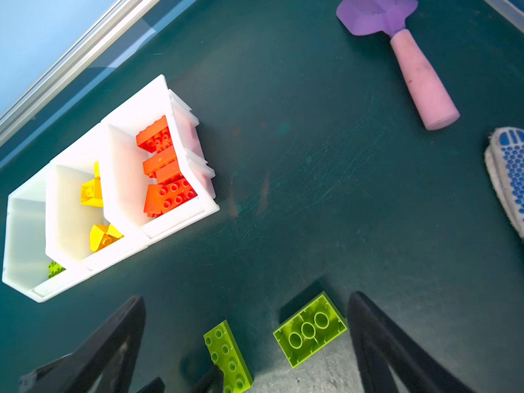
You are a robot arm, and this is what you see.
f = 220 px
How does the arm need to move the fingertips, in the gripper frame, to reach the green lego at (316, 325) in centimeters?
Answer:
7.8 cm right, 12.6 cm down and 7.0 cm forward
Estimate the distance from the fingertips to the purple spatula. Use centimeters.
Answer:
32.1 cm
